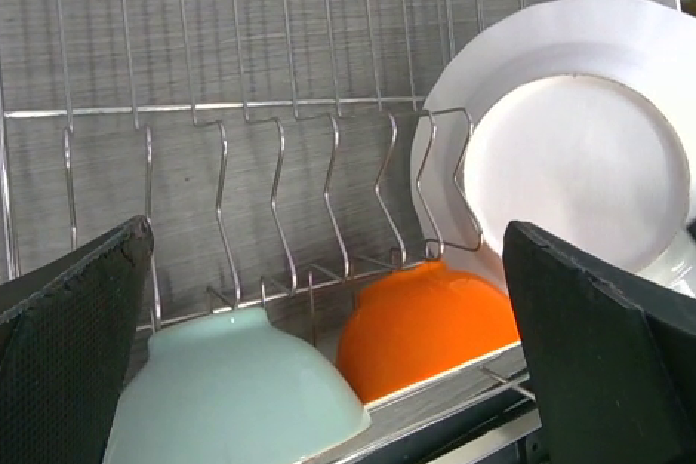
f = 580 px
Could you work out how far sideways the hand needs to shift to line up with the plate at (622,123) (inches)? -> right by 5.7
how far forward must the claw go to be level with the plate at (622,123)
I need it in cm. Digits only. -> 12.1
